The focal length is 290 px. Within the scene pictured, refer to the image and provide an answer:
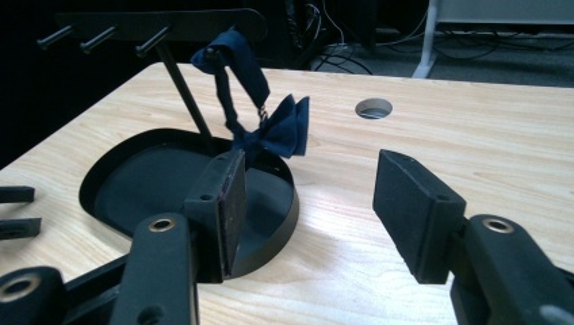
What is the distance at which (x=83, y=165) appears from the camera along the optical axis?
1.492 feet

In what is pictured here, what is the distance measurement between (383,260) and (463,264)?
0.20 metres

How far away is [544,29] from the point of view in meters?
1.56

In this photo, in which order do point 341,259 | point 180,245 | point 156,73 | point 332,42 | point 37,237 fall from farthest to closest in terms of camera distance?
point 332,42 → point 156,73 → point 37,237 → point 341,259 → point 180,245

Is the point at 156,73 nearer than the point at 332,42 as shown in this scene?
Yes

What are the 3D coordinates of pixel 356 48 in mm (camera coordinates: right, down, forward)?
(464, -755, 1917)

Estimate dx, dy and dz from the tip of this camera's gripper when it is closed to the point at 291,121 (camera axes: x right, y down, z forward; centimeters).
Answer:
(-0.4, -4.2, 12.2)

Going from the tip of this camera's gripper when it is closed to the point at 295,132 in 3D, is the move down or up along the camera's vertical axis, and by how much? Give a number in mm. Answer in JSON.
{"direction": "up", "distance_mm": 33}

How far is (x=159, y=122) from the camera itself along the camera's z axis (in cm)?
49.9

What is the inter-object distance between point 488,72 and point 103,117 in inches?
66.09

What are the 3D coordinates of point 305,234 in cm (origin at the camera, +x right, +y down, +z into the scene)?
(1.9, 7.0, 28.9)

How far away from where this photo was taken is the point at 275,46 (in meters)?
1.66

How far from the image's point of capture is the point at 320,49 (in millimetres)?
1945

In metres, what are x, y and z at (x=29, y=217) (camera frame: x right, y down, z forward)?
(-0.348, 0.073, 0.395)

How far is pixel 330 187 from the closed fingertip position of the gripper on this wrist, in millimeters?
217

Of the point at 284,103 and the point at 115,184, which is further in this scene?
the point at 115,184

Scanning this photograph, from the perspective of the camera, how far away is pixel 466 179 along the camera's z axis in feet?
0.97

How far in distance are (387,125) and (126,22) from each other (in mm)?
309

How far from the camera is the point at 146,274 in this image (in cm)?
5.5

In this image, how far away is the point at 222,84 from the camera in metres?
0.24

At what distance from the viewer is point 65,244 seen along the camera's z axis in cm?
34.6

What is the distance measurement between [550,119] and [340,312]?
321mm

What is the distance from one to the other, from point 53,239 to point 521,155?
544 mm

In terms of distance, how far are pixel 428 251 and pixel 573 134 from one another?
35.8 centimetres

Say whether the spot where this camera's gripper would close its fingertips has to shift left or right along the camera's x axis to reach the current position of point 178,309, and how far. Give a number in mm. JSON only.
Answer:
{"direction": "left", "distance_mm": 27}

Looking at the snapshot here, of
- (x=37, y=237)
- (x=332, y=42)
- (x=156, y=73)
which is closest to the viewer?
(x=37, y=237)

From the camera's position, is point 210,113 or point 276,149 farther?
point 210,113
